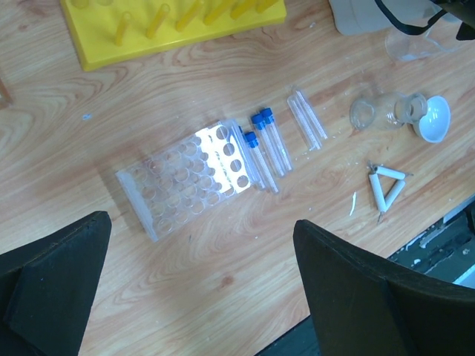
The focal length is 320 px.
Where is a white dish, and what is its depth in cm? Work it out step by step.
Position in the image: (433, 126)
Opposite edges: (424, 139), (446, 101)
Size in pixels = √((446 − 424)² + (139 − 101)²) = 44 px
Actual size ≈ 6.3 cm
Distance = focal length × actual size ÷ size in pixels = 320 × 6.3 ÷ 44 = 45.8 cm
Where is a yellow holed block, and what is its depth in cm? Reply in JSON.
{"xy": [94, 20], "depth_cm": 29.5}
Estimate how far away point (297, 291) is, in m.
0.429
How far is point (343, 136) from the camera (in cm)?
42.6
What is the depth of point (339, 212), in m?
0.438
